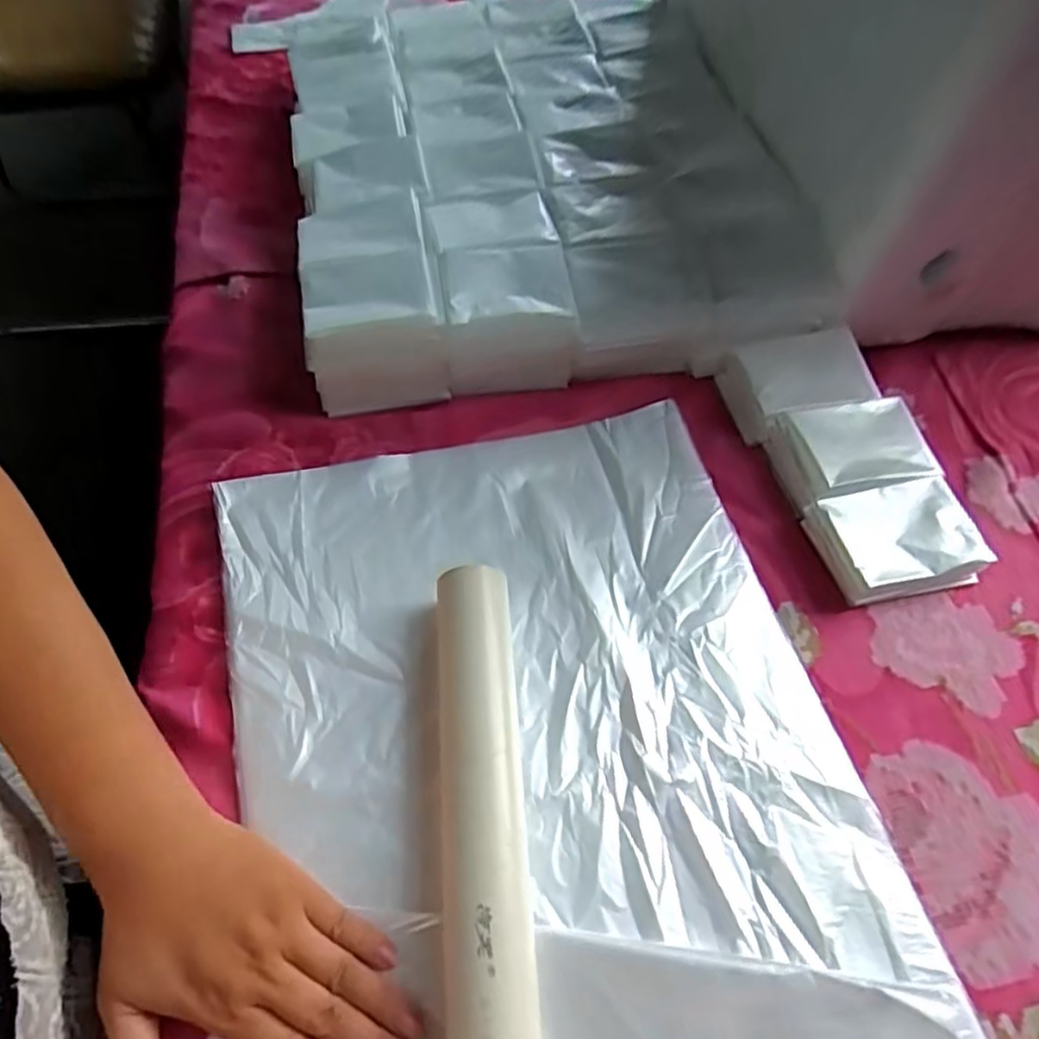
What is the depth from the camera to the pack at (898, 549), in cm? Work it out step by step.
Opposite edges: (820, 559), (975, 524)
True span parallel to the image plane ≈ 9.7 cm
Span in the image = sqrt((975 - 820)^2 + (559 - 524)^2) = 159 px
Focal length ≈ 680 px
Depth = focal length * true span / span in the image = 680 * 9.7 / 159 = 41.5 cm
